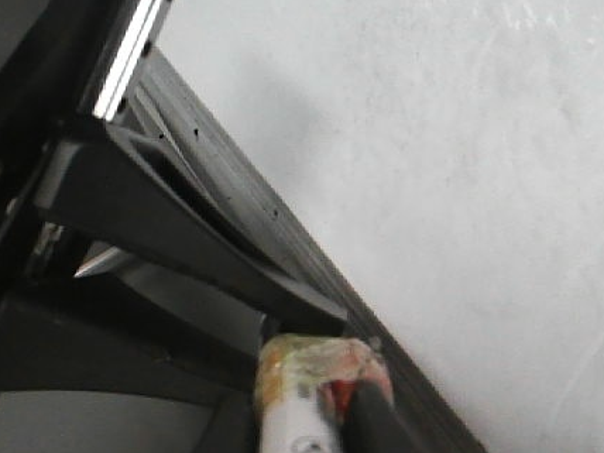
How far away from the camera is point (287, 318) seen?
0.153 m

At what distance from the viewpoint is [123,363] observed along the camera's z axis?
15.4 centimetres

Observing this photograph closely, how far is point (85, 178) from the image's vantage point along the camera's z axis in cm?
15.2

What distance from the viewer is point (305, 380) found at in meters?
0.108

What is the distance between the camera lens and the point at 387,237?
0.770ft

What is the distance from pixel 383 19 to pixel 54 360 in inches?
6.00

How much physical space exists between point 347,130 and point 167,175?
3.90 inches

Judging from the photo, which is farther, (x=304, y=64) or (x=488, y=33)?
(x=304, y=64)

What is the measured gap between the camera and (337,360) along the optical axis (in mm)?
119

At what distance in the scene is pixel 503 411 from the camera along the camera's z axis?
0.671ft

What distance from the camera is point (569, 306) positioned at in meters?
0.190

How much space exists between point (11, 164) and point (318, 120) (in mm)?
125

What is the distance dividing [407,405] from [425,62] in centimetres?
11.1

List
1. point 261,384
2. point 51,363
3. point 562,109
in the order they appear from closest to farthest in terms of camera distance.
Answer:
point 261,384 → point 51,363 → point 562,109

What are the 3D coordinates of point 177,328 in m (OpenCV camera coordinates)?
(-0.031, 0.025, 0.167)

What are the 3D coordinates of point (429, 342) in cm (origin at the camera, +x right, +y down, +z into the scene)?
(4.1, 3.7, 22.3)

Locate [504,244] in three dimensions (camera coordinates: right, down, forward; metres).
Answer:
(0.059, 0.005, 0.204)

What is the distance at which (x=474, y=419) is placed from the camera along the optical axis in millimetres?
211

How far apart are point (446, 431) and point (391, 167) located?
0.287 ft

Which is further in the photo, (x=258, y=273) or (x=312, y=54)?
(x=312, y=54)

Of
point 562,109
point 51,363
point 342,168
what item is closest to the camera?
point 51,363

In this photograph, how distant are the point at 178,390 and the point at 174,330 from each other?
1.6 centimetres
